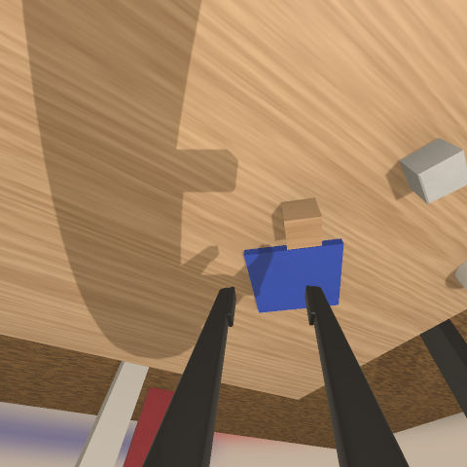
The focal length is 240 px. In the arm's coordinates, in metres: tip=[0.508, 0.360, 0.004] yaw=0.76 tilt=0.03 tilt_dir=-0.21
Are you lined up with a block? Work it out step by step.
Block: pixel (302, 223)
Where the gripper would land: (266, 213)
Gap right in the image ≈ 0.025 m
Gap up in the image ≈ 0.008 m (measured in the arm's xy plane; from this camera angle, the point appears below the landing spot)
Image right, in the arm's axes = (cos(yaw), sin(yaw)) = (cos(0.76), sin(0.76)) = (0.725, 0.689)
Image up, in the arm's axes = (-sin(yaw), cos(yaw)) = (-0.689, 0.725)
Move = gap right * image right + gap up * image up = 0.025 * (0.725, 0.689) + 0.008 * (-0.689, 0.725) = (0.013, 0.023) m
Target = tip + move = (0.508, 0.360) + (0.013, 0.023) = (0.521, 0.383) m
Distance to move = sqrt(0.013^2 + 0.023^2) = 0.026 m
Lined up (within 0.02 m)? 0.026 >= 0.02, so no
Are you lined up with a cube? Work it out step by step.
Cube: pixel (436, 170)
Where the gripper would land: (266, 213)
Gap right in the image ≈ 0.111 m
Gap up in the image ≈ 0.045 m
Image right, in the arm's axes = (cos(yaw), sin(yaw)) = (cos(0.76), sin(0.76)) = (0.725, 0.689)
Image up, in the arm's axes = (-sin(yaw), cos(yaw)) = (-0.689, 0.725)
Move = gap right * image right + gap up * image up = 0.111 * (0.725, 0.689) + 0.045 * (-0.689, 0.725) = (0.049, 0.109) m
Target = tip + move = (0.508, 0.360) + (0.049, 0.109) = (0.557, 0.469) m
Distance to move = sqrt(0.049^2 + 0.109^2) = 0.120 m
Lined up (within 0.02 m)? 0.120 >= 0.02, so no
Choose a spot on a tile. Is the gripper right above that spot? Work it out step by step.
Tile: pixel (293, 272)
Where the gripper would land: (266, 213)
Gap right in the image ≈ 0.024 m
Gap up in the image ≈ -0.067 m
Image right, in the arm's axes = (cos(yaw), sin(yaw)) = (cos(0.76), sin(0.76)) = (0.725, 0.689)
Image up, in the arm's axes = (-sin(yaw), cos(yaw)) = (-0.689, 0.725)
Move = gap right * image right + gap up * image up = 0.024 * (0.725, 0.689) + (-0.067) * (-0.689, 0.725) = (0.064, -0.032) m
Target = tip + move = (0.508, 0.360) + (0.064, -0.032) = (0.572, 0.328) m
Distance to move = sqrt(0.064^2 + (-0.032)^2) = 0.072 m
Lined up (within 0.02 m)? 0.072 >= 0.02, so no
